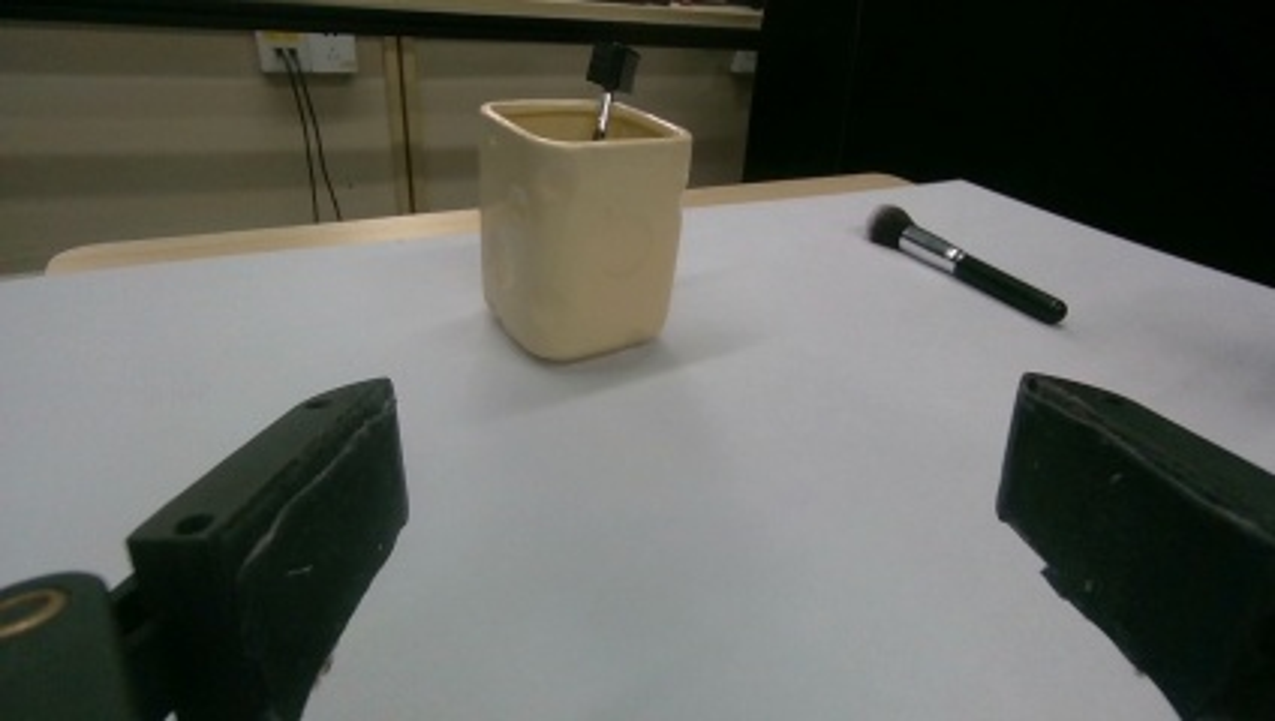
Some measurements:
Measured along its longest side, the cup at pixel (584,226) is about 13.3 cm.
Edge to edge, the cup at pixel (584,226) spans 9.4 cm.
From the lens, the cup at pixel (584,226) is about 28.1 cm away.
